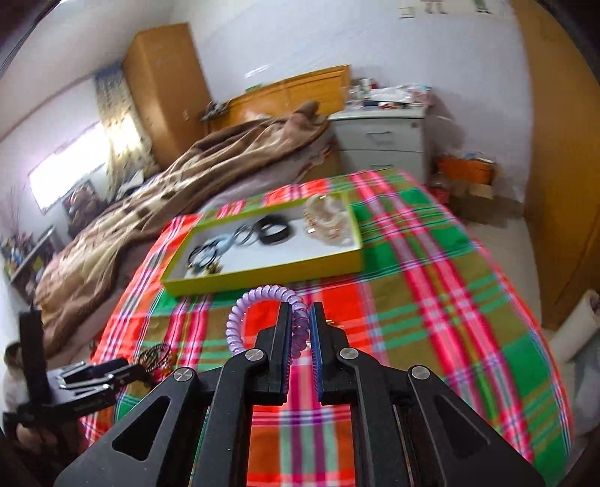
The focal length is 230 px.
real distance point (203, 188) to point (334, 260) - 0.593 metres
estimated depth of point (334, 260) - 0.248 metres
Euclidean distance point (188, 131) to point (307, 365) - 2.236 metres
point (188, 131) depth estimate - 1.759 metres
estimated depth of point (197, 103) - 1.721 metres
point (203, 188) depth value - 0.681 metres
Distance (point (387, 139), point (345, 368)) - 0.937 metres
